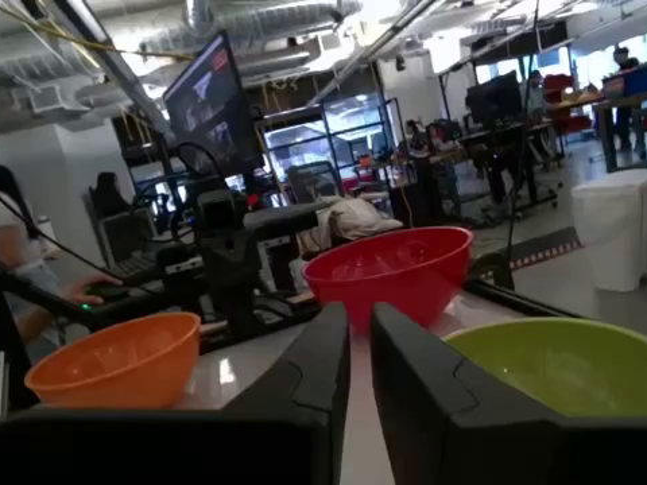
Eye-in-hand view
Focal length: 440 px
For the arm to point straight at the yellow-green bowl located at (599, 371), its up/down shift in the gripper's own frame is 6.1 inches down.
The approach depth from the fingertips to the yellow-green bowl is about 7.4 inches.
